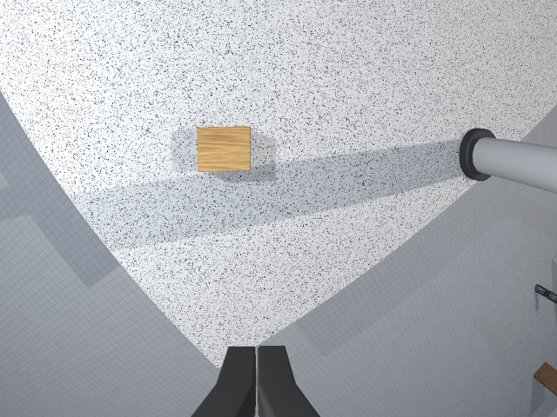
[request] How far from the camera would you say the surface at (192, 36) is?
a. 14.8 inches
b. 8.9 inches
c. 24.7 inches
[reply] a
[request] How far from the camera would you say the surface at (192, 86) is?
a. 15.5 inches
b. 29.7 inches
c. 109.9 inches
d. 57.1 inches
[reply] a
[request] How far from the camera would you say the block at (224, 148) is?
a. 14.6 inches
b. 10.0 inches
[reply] a
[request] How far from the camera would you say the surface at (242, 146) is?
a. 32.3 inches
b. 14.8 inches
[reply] b
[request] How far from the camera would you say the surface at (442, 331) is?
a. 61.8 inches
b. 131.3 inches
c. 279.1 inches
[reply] a
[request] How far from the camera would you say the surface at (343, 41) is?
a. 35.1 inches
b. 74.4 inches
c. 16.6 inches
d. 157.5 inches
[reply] c
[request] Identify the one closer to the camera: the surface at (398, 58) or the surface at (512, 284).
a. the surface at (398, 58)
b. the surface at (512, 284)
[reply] a
